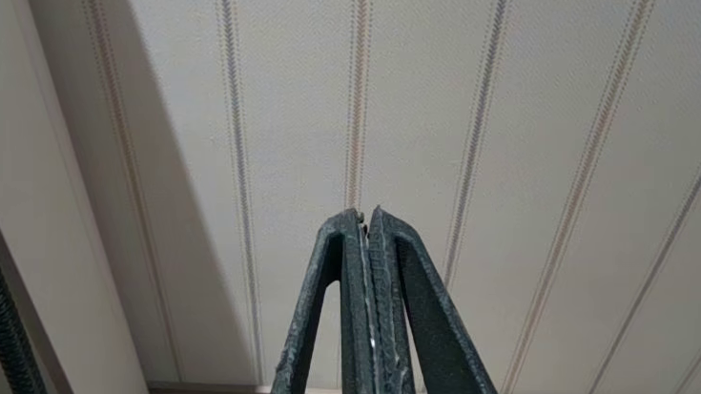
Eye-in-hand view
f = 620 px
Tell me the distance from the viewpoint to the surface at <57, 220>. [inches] 21.9 inches
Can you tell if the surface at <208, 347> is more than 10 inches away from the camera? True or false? true
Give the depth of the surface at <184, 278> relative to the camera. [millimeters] 744 millimeters
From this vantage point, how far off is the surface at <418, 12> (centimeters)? 53.6 centimeters
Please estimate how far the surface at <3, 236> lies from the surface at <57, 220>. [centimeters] 10.4 centimeters
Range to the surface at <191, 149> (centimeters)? 63.4 centimeters
